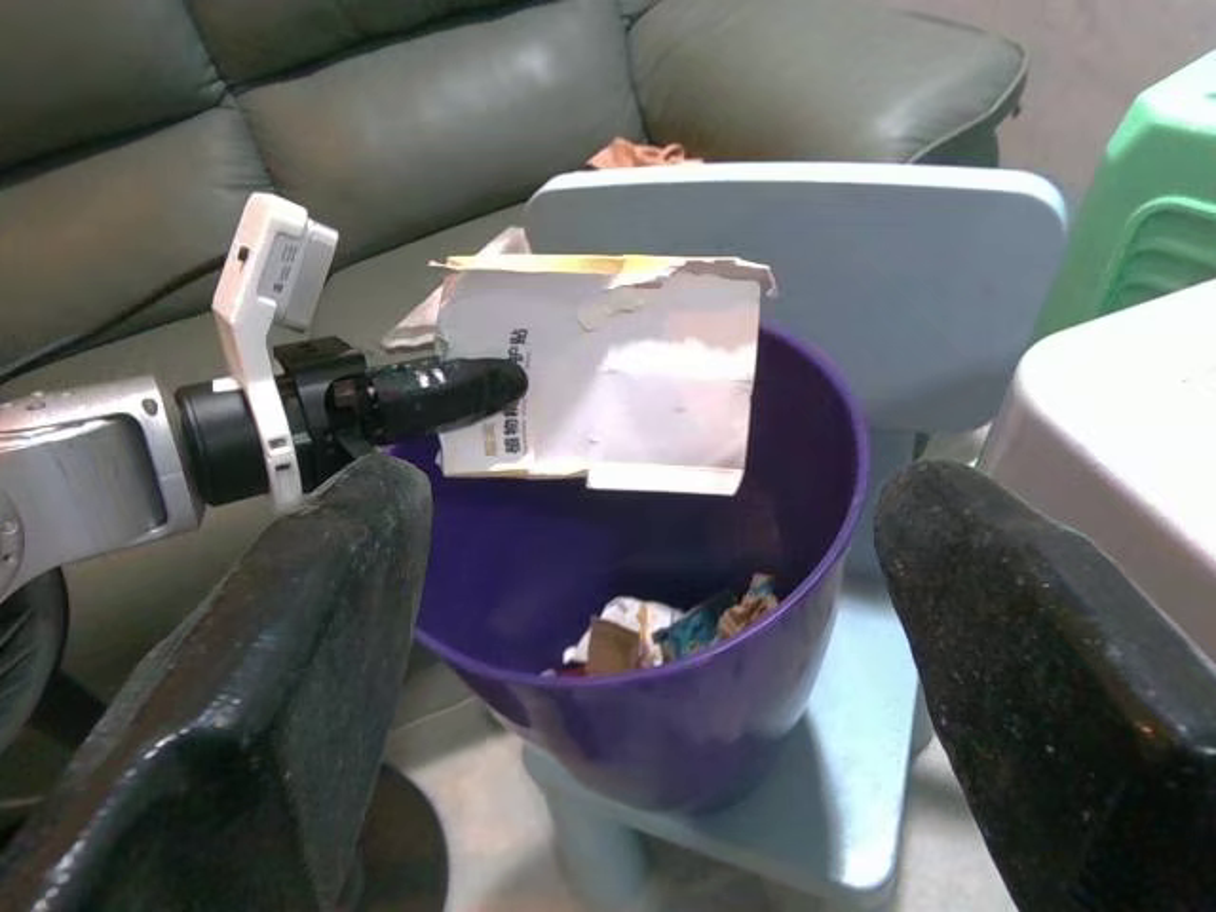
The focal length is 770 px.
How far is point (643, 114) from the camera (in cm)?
105.2
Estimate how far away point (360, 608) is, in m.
0.073
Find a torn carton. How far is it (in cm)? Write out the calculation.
Pixel: (608, 390)
Opposite edges: (589, 487), (606, 257)
Size in pixels = sqrt((606 - 589)^2 + (487 - 257)^2) = 231 px
Real size: about 11.2 cm
Distance from the camera = focal length * real size / size in pixels = 770 * 11.2 / 231 = 37.3 cm
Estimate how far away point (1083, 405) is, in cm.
17.9
